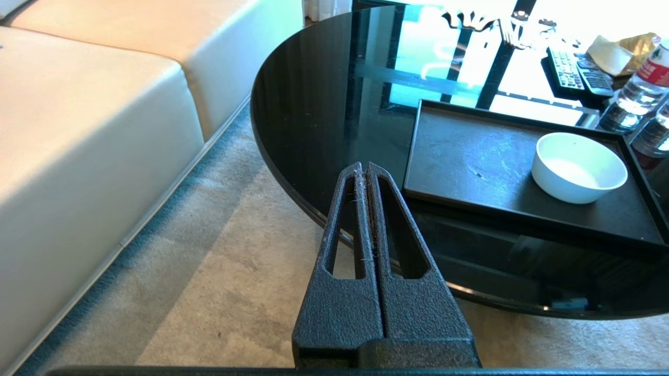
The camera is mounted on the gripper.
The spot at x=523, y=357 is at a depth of 77 cm.
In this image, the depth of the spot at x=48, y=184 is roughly 56 cm.
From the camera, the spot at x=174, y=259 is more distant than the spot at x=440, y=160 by 37 cm.
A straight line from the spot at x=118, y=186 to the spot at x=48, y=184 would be 16 cm long.
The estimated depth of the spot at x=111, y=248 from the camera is 74 cm.
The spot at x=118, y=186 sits 71 cm from the camera.
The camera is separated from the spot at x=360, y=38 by 84 cm.
